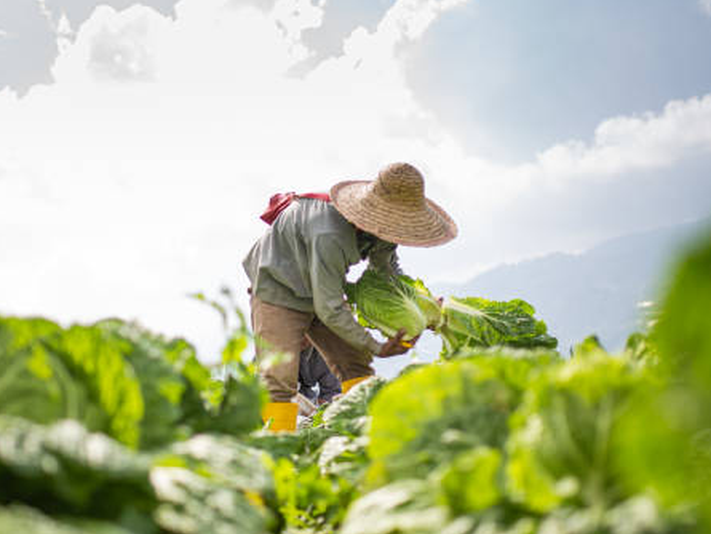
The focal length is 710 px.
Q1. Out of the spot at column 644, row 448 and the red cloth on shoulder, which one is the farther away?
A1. the red cloth on shoulder

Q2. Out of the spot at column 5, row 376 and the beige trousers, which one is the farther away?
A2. the beige trousers

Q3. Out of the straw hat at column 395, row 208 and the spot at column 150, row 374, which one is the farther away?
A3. the straw hat at column 395, row 208

